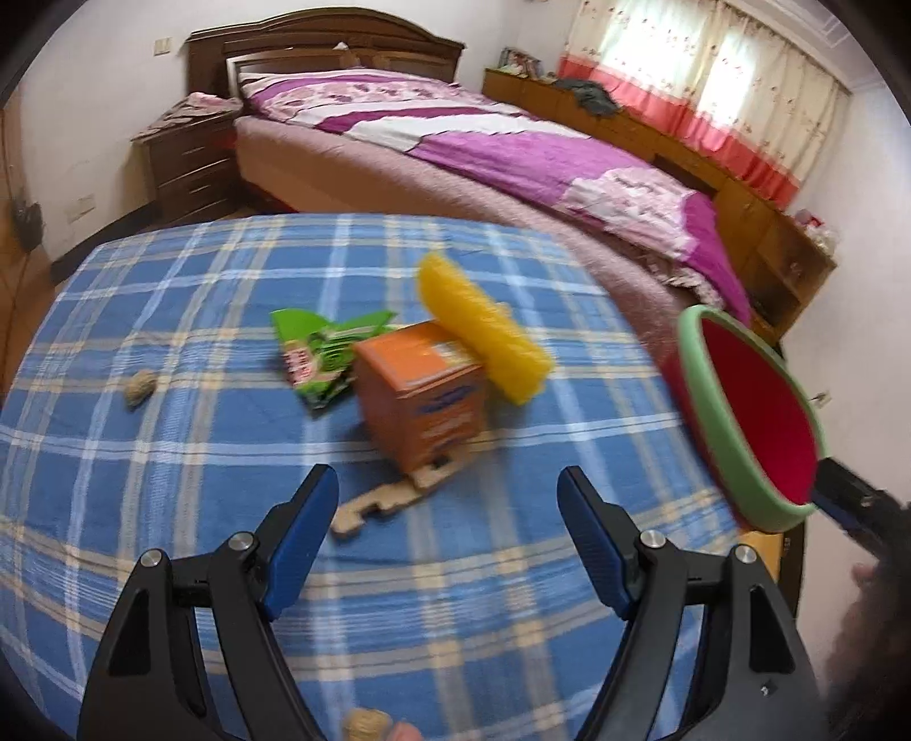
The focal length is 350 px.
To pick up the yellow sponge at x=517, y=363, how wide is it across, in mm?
22 mm
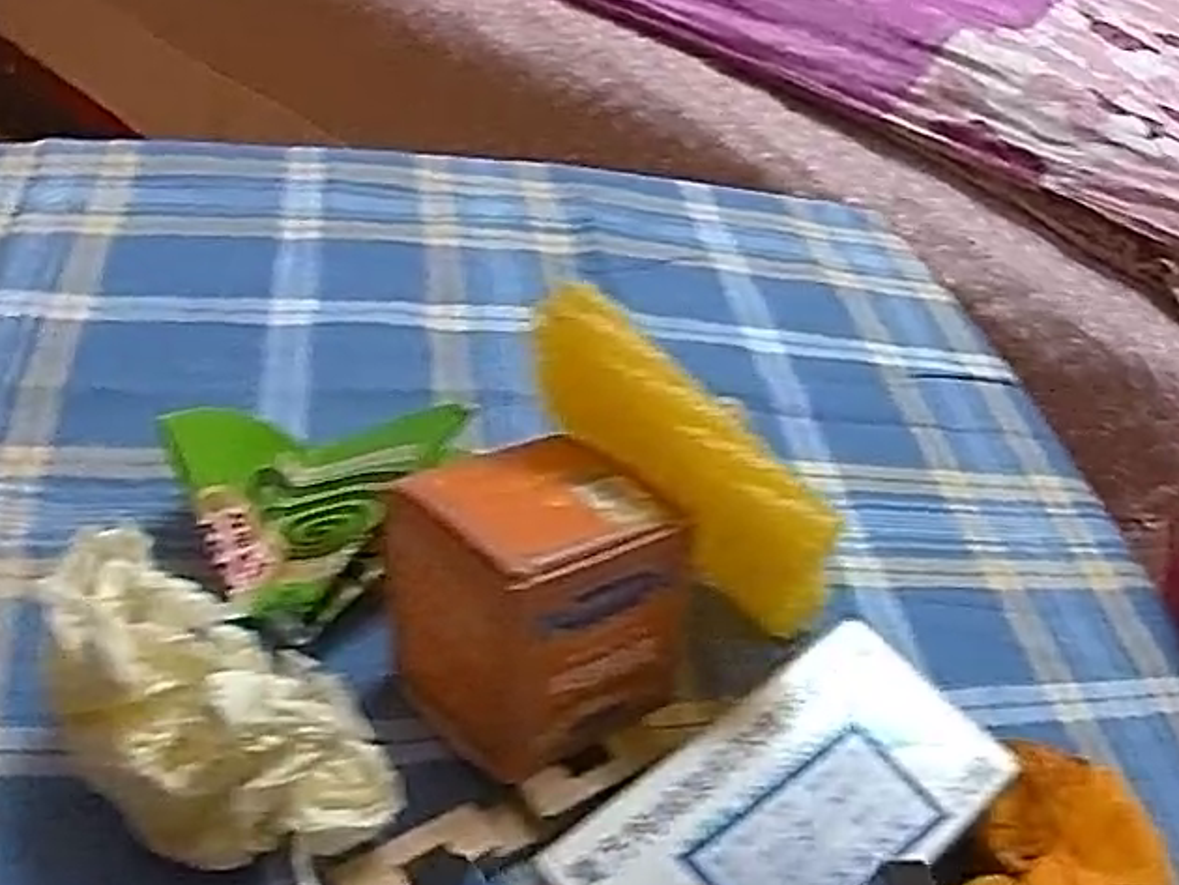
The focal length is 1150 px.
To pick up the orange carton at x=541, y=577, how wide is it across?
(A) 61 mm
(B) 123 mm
A
